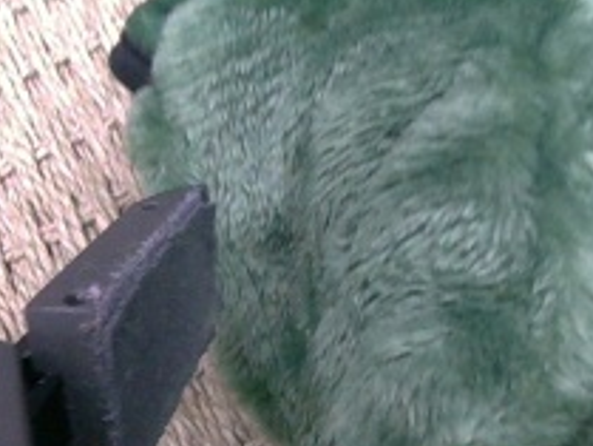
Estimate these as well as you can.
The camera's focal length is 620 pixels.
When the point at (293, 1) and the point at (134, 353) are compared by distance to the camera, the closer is the point at (134, 353).
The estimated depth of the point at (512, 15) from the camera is 100 millimeters.
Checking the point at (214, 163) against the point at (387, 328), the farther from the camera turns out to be the point at (214, 163).
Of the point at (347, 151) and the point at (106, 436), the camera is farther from the point at (347, 151).
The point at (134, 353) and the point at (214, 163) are 47 millimeters apart.
